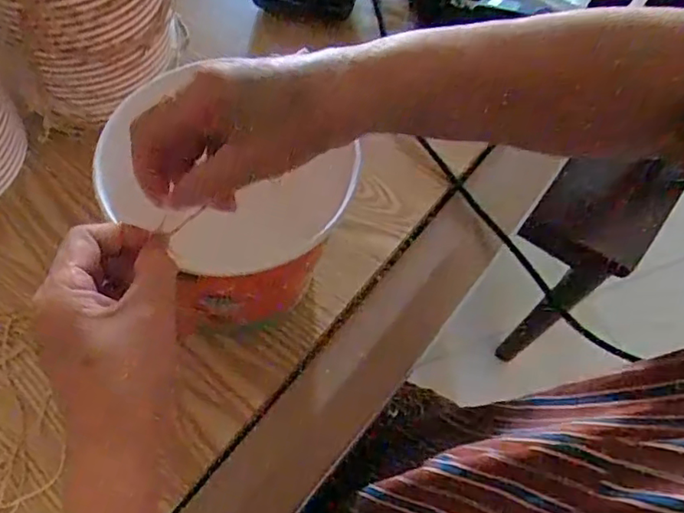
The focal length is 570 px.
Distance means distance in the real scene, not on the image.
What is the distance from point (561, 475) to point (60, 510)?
303 mm

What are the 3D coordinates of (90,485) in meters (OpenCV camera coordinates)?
(-0.173, 0.159, 0.363)

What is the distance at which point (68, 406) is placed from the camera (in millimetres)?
377

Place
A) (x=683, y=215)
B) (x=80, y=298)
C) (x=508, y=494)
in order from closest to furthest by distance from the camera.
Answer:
(x=80, y=298), (x=508, y=494), (x=683, y=215)

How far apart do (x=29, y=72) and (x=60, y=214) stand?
0.404ft

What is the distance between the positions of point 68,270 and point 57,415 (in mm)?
176

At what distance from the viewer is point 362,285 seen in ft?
1.54

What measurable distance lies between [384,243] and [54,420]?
0.29m

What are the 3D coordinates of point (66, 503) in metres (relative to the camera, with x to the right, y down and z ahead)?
(-0.186, 0.168, 0.353)

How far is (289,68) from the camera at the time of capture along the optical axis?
0.946 feet

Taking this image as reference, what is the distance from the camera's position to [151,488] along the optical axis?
373 mm

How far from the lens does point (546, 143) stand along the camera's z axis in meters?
0.37

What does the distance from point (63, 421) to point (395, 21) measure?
0.49 m

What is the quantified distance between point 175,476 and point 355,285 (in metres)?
0.20

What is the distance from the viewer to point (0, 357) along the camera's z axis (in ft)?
1.27

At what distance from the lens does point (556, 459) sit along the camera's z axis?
309 millimetres

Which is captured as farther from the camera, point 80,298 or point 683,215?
point 683,215

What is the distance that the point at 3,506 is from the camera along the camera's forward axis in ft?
1.12

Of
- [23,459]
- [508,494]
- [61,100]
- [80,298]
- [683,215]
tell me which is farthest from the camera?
[61,100]

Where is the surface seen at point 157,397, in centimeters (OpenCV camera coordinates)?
(-13.4, 10.3, 39.3)

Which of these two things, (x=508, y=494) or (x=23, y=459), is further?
(x=23, y=459)

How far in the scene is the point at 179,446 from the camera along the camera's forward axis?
1.264ft
